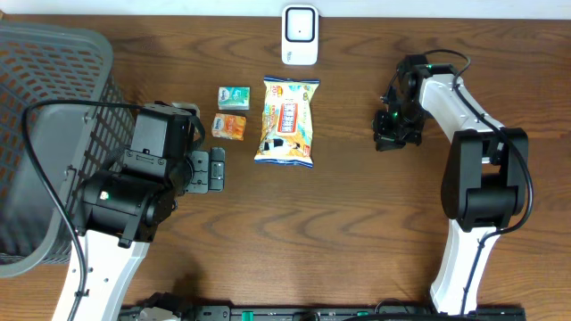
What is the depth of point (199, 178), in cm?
59.6
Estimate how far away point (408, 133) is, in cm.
83.7
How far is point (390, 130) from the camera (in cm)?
85.5
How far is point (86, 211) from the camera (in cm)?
41.2
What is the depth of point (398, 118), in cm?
82.2
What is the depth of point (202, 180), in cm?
59.6
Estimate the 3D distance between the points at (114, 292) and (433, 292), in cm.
52.0
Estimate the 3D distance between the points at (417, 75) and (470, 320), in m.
0.423
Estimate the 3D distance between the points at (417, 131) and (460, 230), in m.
0.343
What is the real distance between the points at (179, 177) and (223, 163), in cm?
10.1
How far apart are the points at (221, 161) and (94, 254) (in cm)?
25.1
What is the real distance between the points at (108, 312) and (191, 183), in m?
0.226
